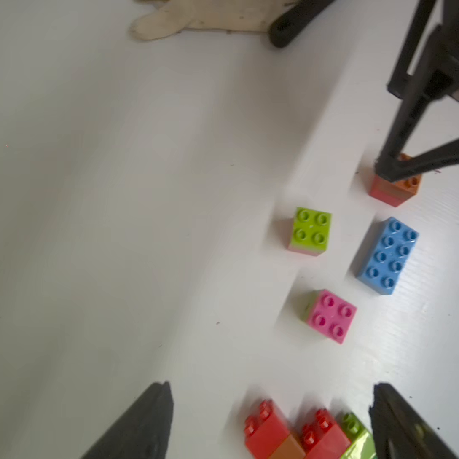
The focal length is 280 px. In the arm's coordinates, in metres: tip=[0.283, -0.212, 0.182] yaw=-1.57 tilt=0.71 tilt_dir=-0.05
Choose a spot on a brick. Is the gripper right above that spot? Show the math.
Brick: pixel (330, 313)
Spot straight below the gripper: (263, 342)
Offset right in the picture ≈ 0.055 m
Offset up in the picture ≈ 0.025 m
Picture right, in the arm's axes = (cos(yaw), sin(yaw)) = (cos(-1.57), sin(-1.57)) = (0.001, -1.000)
Picture up, in the arm's axes = (-sin(yaw), cos(yaw)) = (1.000, 0.001)
Move = offset right × picture right + offset up × picture up = 0.055 × (0.001, -1.000) + 0.025 × (1.000, 0.001) = (0.025, -0.055) m
Goal = tip + move = (0.283, -0.212) + (0.025, -0.055) = (0.308, -0.267) m
Distance to move = √(0.025² + (-0.055)²) = 0.060 m
Lined up (within 0.02 m)? 0.060 ≥ 0.02, so no
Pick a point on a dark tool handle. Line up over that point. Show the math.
Dark tool handle: pixel (285, 28)
Spot straight below the gripper: (263, 342)
Offset right in the picture ≈ 0.022 m
Offset up in the picture ≈ 0.314 m
Picture right, in the arm's axes = (cos(yaw), sin(yaw)) = (cos(-1.57), sin(-1.57)) = (0.001, -1.000)
Picture up, in the arm's axes = (-sin(yaw), cos(yaw)) = (1.000, 0.001)
Move = offset right × picture right + offset up × picture up = 0.022 × (0.001, -1.000) + 0.314 × (1.000, 0.001) = (0.314, -0.022) m
Goal = tip + move = (0.283, -0.212) + (0.314, -0.022) = (0.597, -0.234) m
Distance to move = √(0.314² + (-0.022)²) = 0.315 m
Lined up to begin with (within 0.02 m)? 0.315 ≥ 0.02, so no
